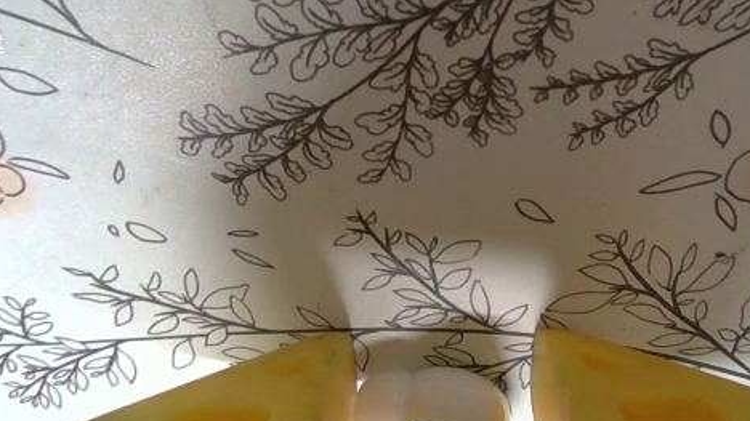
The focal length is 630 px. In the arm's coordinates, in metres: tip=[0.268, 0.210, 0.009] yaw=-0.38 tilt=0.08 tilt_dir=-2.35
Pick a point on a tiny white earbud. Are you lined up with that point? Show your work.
Tiny white earbud: pixel (436, 420)
Going straight down, the gripper lands at: (443, 360)
Offset right in the image ≈ -0.001 m
Offset up in the image ≈ -0.004 m
Image right, in the arm's axes = (cos(yaw), sin(yaw)) = (cos(-0.38), sin(-0.38)) = (0.929, -0.371)
Image up, in the arm's axes = (-sin(yaw), cos(yaw)) = (0.371, 0.929)
Move = offset right × image right + offset up × image up = -0.001 × (0.929, -0.371) + (-0.004) × (0.371, 0.929) = (-0.002, -0.003) m
Target = tip + move = (0.268, 0.210) + (-0.002, -0.003) = (0.266, 0.207) m
Length of the move = √((-0.002)² + (-0.003)²) = 0.004 m
Lined up (within 0.02 m)? 0.004 < 0.02, so yes
